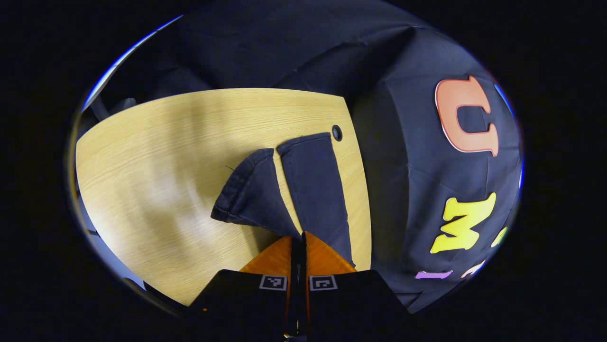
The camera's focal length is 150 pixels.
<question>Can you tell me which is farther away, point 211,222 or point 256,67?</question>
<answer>Point 256,67.</answer>
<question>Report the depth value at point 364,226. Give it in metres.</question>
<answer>0.585 meters.</answer>
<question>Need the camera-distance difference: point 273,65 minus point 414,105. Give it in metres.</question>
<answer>0.115 meters.</answer>
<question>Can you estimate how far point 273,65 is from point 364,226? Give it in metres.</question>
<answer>0.858 meters.</answer>
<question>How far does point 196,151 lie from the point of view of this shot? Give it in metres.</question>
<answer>0.169 meters.</answer>
